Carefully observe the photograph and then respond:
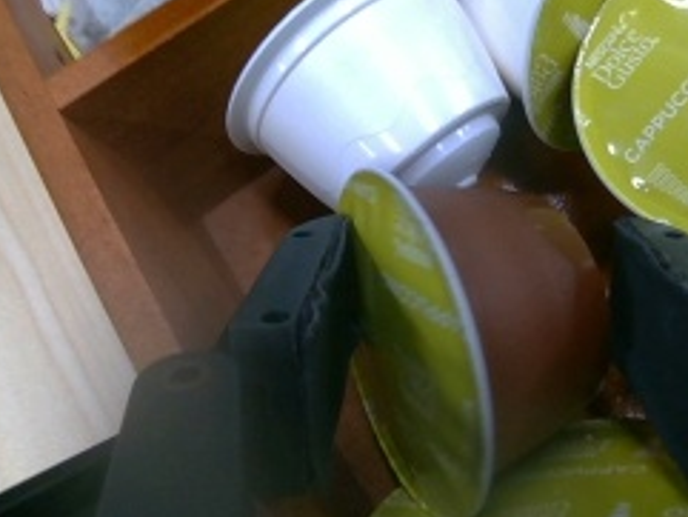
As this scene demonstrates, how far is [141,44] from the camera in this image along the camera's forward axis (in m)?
0.106

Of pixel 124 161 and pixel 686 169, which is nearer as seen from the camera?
pixel 686 169

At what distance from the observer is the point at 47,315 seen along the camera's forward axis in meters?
0.155

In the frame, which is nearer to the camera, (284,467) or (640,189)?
(284,467)

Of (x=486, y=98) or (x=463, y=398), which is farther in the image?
(x=486, y=98)

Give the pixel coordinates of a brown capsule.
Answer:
(495,315)

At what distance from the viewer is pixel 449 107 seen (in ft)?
0.328

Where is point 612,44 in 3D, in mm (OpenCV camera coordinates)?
(45, -36, 98)

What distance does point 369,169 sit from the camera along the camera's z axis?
0.091 metres

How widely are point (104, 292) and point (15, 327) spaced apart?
7.7 cm

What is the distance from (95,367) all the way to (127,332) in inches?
2.54

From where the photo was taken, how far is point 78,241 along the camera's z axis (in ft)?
0.318

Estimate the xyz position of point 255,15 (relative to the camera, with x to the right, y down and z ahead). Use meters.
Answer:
(-0.015, -0.042, 0.109)

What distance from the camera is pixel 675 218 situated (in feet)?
0.302

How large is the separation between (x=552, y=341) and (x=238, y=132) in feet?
0.207

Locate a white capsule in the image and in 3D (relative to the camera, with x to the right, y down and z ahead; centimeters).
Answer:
[372,64], at (0.5, -3.1, 9.8)

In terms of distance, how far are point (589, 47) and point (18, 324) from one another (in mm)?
140

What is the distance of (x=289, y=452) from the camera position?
7.3 cm

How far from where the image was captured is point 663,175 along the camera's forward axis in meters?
0.093
